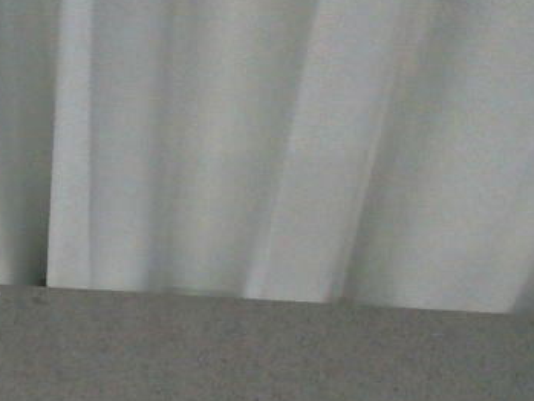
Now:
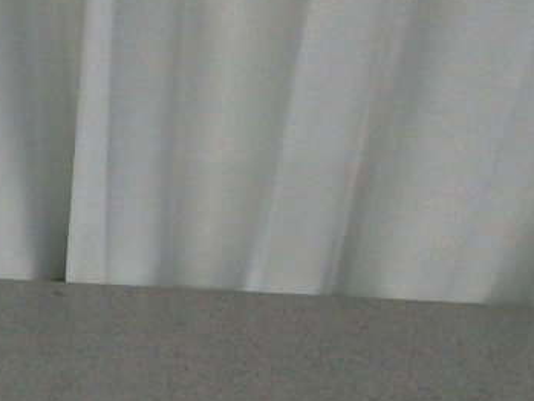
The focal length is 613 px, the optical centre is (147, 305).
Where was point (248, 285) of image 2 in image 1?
[248, 291]
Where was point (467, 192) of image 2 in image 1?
[495, 193]
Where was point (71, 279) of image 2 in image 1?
[52, 283]
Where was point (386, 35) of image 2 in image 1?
[410, 14]
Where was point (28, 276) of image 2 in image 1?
[5, 279]
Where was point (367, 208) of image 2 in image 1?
[382, 209]
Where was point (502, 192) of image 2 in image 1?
out of view
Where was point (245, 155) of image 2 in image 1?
[246, 149]
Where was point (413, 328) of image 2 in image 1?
[430, 343]
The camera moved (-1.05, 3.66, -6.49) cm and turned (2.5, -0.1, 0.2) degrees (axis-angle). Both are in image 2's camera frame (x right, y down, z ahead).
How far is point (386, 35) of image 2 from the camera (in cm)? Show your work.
Same point in image 1: (410, 14)
Lens distortion: small
Corrected for the turn = (410, 14) rotated by (-2.5, 0.1, -0.2) degrees = (405, 45)
Disparity in x = 405 - 386 = 19 px
Pixels from centre = 405 - 147 = 258 px
Depth = (focal length * move right - pixels from centre * move ahead) / disparity = (613 * (-1.05) - 258 * (-6.49)) / 19 = (-643.65 - (-1674.42)) / 19 = 1030.77 / 19 = 54.3 cm
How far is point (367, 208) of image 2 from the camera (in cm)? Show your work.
Same point in image 1: (382, 209)
Lens distortion: small
Corrected for the turn = (382, 209) rotated by (-2.5, 0.1, -0.2) degrees = (382, 235)
Disparity in y = 235 - 208 = 27 px
Pixels from centre = 235 - 305 = -70 px
Depth = (focal length * move down - pixels from centre * move ahead) / disparity = (613 * 3.66 - (-70) * (-6.49)) / 27 = (2243.58 - 454.3) / 27 = 1789.28 / 27 = 66.3 cm
